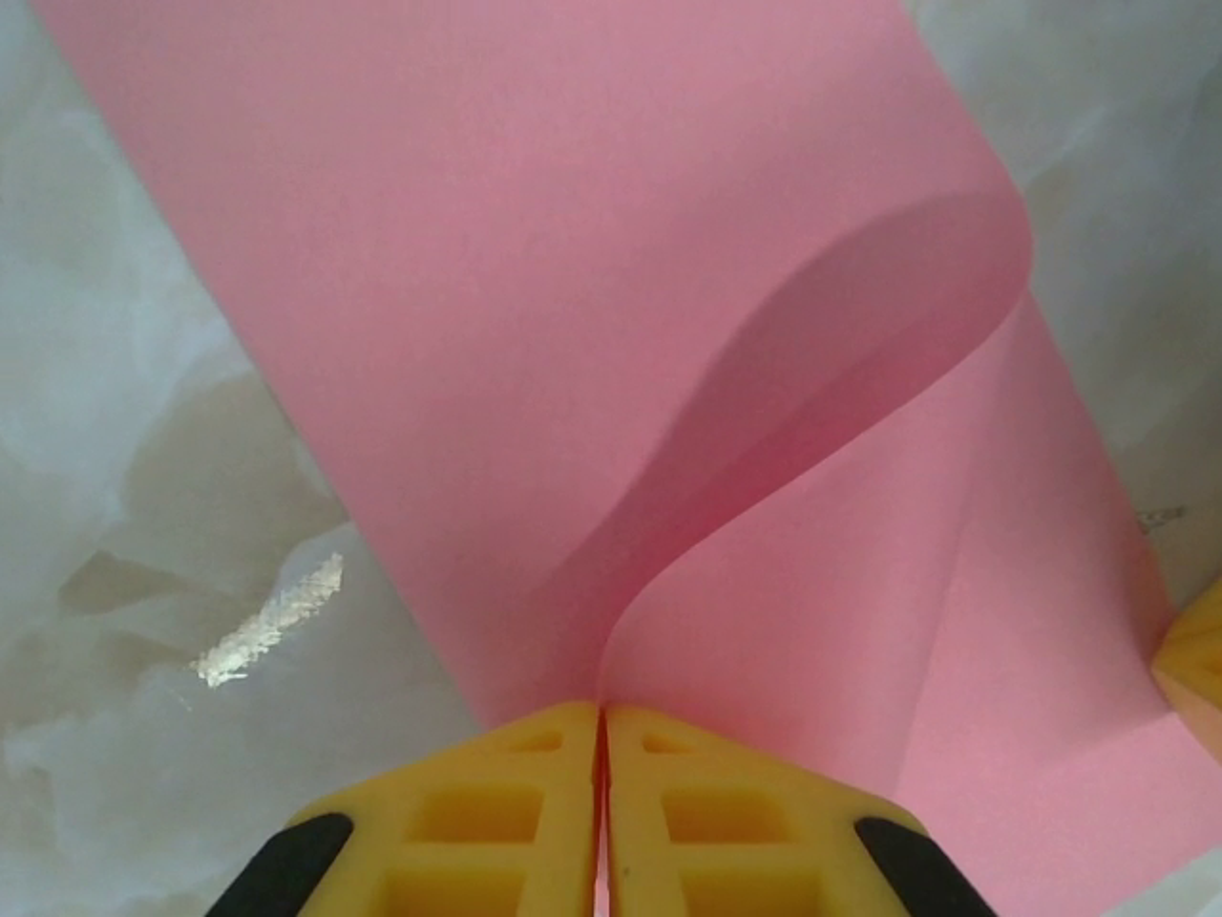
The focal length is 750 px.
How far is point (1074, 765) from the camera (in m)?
0.113
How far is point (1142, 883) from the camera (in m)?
0.116
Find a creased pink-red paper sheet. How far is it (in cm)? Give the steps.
Position in the image: (634, 306)
Opposite edges: (389, 571), (1007, 180)
Span in the image = √((1007 − 389)² + (571 − 180)²) = 731 px
Physical span ≈ 9.8 cm
Distance = focal length × physical span ÷ span in the image = 750 × 9.8 ÷ 731 = 10.1 cm
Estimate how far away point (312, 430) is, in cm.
9.6
